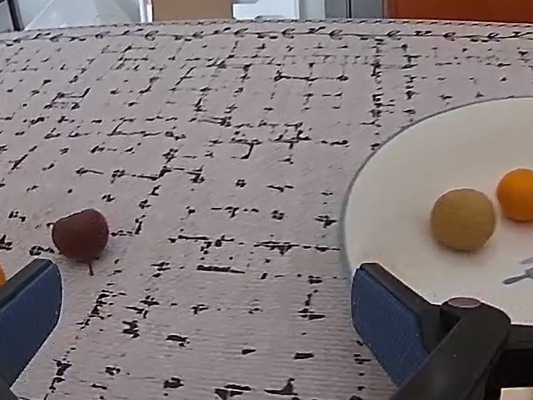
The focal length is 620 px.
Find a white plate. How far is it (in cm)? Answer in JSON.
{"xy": [475, 143], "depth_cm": 26.8}
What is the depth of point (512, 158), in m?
0.264
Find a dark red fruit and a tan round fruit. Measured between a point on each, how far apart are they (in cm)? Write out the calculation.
Dark red fruit: pixel (83, 232), depth ≈ 26.6 cm
Tan round fruit: pixel (461, 213), depth ≈ 23.2 cm
Offset across the image ≈ 15.8 cm
Depth offset = 26.6 - 23.2 = 3.4 cm
Total distance = sqrt(offset across the image^2 + depth offset^2) = sqrt(15.8^2 + 3.4^2) = 16.2 cm
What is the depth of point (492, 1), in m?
0.654
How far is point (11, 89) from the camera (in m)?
0.452
